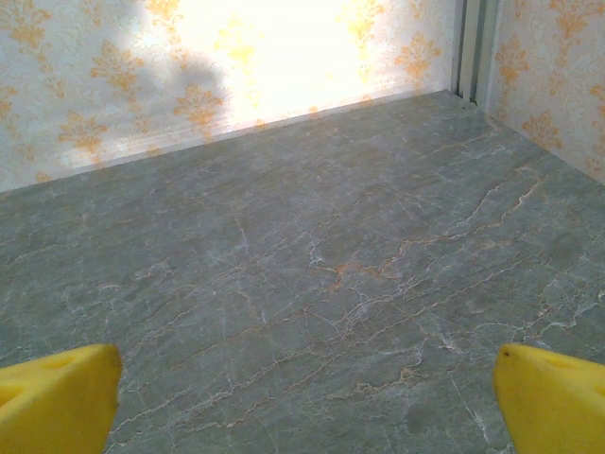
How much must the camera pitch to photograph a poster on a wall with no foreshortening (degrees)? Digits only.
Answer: 38
